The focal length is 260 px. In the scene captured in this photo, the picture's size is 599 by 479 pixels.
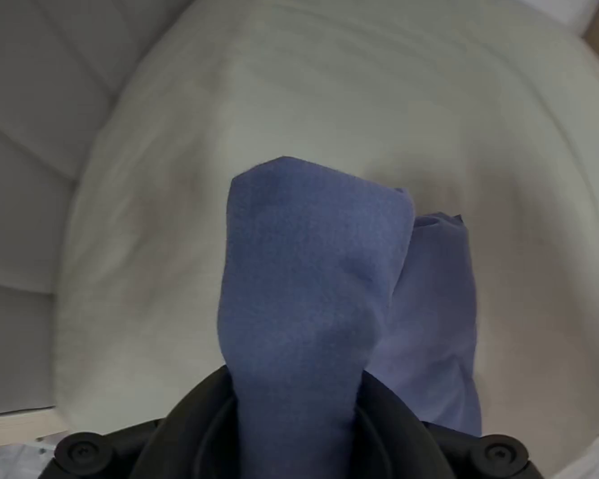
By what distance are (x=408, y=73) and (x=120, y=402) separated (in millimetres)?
513

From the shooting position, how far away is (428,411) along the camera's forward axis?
15.0 cm

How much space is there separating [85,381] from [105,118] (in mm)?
369

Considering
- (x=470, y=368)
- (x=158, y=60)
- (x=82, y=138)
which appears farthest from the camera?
(x=158, y=60)

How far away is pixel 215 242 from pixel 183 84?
0.28 metres

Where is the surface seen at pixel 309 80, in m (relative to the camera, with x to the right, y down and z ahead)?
(0.013, -0.194, 0.274)

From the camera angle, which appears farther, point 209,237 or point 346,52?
point 346,52

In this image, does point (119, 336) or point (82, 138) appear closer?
point (119, 336)

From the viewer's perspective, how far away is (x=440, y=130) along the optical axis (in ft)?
0.75

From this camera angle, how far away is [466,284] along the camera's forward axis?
179 millimetres

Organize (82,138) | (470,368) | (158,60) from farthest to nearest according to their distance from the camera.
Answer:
(158,60), (82,138), (470,368)

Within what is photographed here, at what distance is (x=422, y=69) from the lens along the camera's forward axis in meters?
0.26

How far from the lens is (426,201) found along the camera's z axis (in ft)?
0.69

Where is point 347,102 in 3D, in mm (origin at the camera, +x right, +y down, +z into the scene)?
(54, -153, 255)

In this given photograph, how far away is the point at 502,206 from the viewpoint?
0.20 meters

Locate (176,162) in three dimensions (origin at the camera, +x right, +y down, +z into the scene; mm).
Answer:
(-142, -90, 266)

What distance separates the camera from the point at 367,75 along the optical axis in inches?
10.44

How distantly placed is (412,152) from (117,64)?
0.45m

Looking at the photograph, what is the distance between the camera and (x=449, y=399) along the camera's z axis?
0.503 feet

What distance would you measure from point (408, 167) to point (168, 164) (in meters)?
0.26

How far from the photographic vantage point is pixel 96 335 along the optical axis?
217 millimetres

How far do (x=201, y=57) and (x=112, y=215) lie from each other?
0.29 metres

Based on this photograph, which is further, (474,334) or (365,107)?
(365,107)
